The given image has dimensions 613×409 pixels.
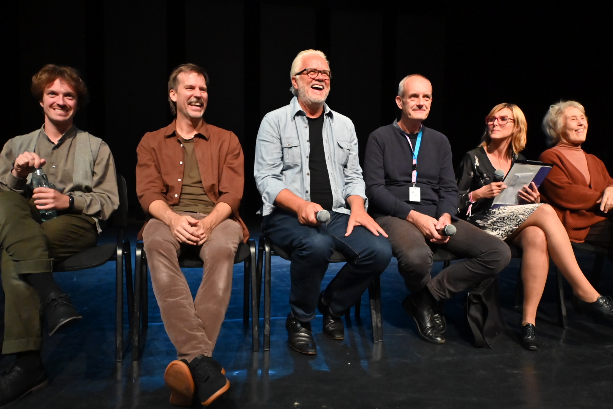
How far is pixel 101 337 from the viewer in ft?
7.81

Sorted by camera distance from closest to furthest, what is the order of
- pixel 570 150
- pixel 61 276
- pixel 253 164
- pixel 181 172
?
pixel 181 172 → pixel 570 150 → pixel 61 276 → pixel 253 164

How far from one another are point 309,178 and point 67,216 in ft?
3.75

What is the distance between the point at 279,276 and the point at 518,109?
1952 mm

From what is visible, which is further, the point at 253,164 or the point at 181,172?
the point at 253,164

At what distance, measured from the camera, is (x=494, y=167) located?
9.37 feet

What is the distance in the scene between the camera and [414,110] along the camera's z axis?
8.61 ft

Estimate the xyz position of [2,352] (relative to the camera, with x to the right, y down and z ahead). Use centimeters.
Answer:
(-130, 63, 206)

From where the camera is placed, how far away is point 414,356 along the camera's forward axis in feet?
7.27

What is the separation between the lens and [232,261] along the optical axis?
211 centimetres

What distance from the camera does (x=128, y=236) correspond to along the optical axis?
4.95 m

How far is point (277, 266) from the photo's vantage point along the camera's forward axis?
390cm

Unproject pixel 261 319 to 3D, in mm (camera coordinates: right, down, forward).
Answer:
(-254, 644, 2709)

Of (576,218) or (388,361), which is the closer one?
(388,361)

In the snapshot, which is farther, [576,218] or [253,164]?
[253,164]

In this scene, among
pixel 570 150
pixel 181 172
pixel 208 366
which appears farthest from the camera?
pixel 570 150

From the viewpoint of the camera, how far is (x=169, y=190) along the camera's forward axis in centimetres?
242

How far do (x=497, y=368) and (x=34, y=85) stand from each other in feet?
8.27

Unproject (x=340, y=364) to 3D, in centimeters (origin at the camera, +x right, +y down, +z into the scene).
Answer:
(15, 70, 212)

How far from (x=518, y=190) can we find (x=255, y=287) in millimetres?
1571

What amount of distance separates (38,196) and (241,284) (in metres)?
1.58

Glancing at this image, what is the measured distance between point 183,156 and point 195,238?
52 centimetres

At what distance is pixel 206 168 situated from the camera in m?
2.43
